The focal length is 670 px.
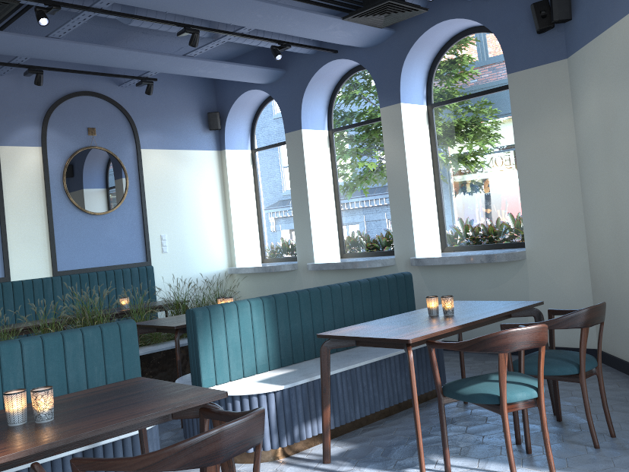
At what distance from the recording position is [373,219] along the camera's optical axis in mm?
8364

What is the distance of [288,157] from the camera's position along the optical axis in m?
8.67

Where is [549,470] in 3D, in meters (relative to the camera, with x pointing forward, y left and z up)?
(3.40, -1.17, -1.17)

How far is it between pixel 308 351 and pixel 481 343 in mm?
1759

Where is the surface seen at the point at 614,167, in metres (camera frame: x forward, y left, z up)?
(5.24, -2.33, 0.53)

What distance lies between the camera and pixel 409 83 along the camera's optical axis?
7401 millimetres

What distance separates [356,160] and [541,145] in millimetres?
2783

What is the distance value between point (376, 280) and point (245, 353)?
1.41 meters

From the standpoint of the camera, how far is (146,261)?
8728 millimetres

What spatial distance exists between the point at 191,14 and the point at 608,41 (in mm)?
3476

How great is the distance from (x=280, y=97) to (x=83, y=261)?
321 centimetres

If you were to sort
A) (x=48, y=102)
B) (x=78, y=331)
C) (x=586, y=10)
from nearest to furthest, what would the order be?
(x=78, y=331) < (x=586, y=10) < (x=48, y=102)

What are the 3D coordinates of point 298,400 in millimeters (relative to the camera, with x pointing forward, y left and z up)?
(4198, 96, -1016)

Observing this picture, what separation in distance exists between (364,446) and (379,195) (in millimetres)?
4456

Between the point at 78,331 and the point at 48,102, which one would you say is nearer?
the point at 78,331

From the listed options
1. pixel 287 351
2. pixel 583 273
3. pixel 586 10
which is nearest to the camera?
pixel 287 351

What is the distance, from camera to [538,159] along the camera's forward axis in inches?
245

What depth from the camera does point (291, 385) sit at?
4125 mm

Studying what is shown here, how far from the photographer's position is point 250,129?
9.90 metres

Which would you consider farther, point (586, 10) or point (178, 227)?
point (178, 227)

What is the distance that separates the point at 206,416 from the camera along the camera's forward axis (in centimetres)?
259

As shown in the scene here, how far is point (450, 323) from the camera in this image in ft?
12.8
